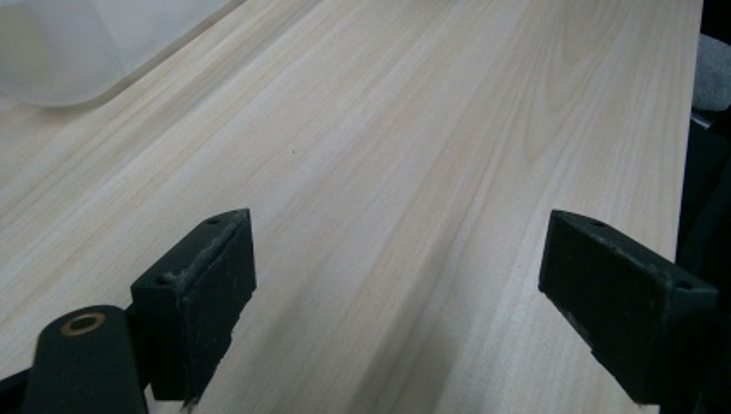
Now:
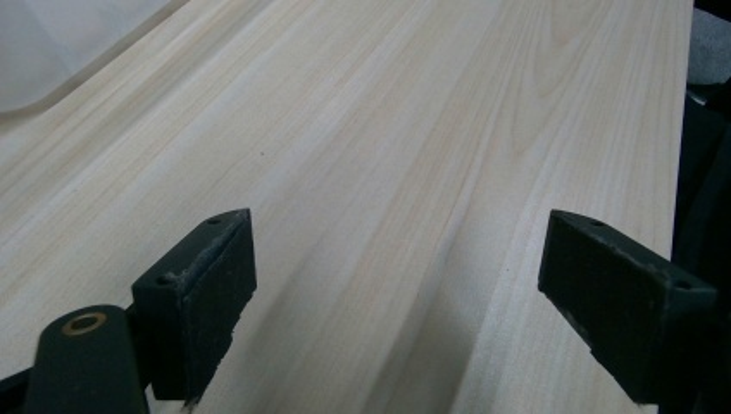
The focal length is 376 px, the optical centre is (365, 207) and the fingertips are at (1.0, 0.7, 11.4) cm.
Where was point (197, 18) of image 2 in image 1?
[237, 28]
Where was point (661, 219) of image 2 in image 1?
[665, 228]
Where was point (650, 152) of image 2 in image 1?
[657, 165]
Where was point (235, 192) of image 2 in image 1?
[268, 185]
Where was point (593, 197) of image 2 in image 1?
[601, 204]
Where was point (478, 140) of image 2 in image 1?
[493, 147]
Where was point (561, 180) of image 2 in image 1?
[570, 187]
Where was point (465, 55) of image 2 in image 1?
[482, 69]
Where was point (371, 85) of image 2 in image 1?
[394, 93]
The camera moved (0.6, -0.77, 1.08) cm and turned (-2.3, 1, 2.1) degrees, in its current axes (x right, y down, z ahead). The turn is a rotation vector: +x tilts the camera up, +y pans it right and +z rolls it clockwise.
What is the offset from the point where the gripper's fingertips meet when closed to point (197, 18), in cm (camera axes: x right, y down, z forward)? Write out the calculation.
Same point in image 1: (237, 28)
Lens distortion: small
Corrected for the turn = (237, 28) rotated by (2.3, -1, -2.1) degrees = (220, 13)
Parallax in x = 220 - 197 = 23 px
Pixels from centre = 220 - 365 = -145 px
Depth = (focal length * move right - pixels from centre * move ahead) / parallax = (376 * 0.6 - (-145) * 1.08) / 23 = (225.6 - (-156.6)) / 23 = 382.2 / 23 = 16.6 cm
Right of the camera: about -7.6 cm
Down from the camera: about -8.4 cm
Offset = (right, down, depth) - fingertips = (-7.6, -8.4, 16.6) - (1.0, 0.7, 11.4) = (-8.6, -9.1, 5.2) cm
Between the fingers? no
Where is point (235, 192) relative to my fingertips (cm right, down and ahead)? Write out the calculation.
Same point in image 1: (268, 185)
Lens distortion: small
Corrected for the turn = (268, 185) rotated by (2.3, -1, -2.1) degrees = (260, 173)
Parallax in x = 260 - 235 = 25 px
Pixels from centre = 260 - 365 = -105 px
Depth = (focal length * move right - pixels from centre * move ahead) / parallax = (376 * 0.6 - (-105) * 1.08) / 25 = (225.6 - (-113.4)) / 25 = 339 / 25 = 13.6 cm
Right of the camera = (x - centre x) * depth / focal length = (235 - 365) * 13.6 / 376 = -4.7 cm
Down from the camera = (y - centre y) * depth / focal length = (192 - 207) * 13.6 / 376 = -0.5 cm
Offset = (right, down, depth) - fingertips = (-4.7, -0.5, 13.6) - (1.0, 0.7, 11.4) = (-5.7, -1.2, 2.2) cm
Between the fingers? no
